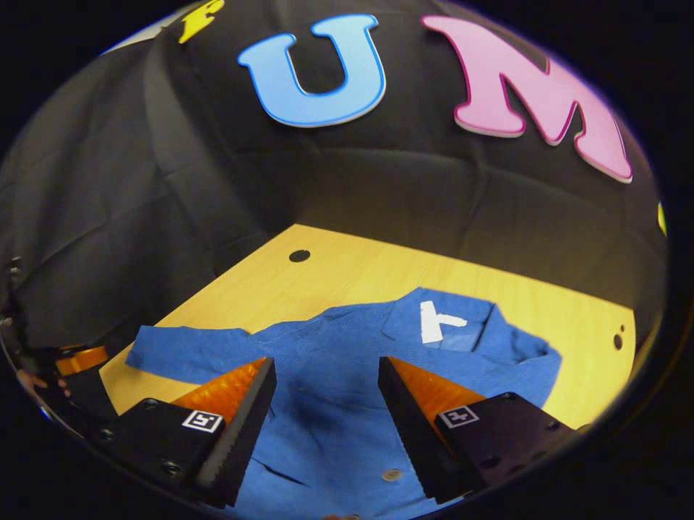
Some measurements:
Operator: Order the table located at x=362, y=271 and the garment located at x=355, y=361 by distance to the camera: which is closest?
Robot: I'd say the garment.
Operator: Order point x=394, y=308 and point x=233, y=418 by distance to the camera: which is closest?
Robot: I'd say point x=233, y=418.
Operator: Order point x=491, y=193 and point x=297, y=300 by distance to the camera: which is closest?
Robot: I'd say point x=491, y=193.
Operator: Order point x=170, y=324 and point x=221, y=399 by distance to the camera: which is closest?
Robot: I'd say point x=221, y=399.
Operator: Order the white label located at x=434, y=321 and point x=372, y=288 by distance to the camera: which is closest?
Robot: I'd say the white label located at x=434, y=321.
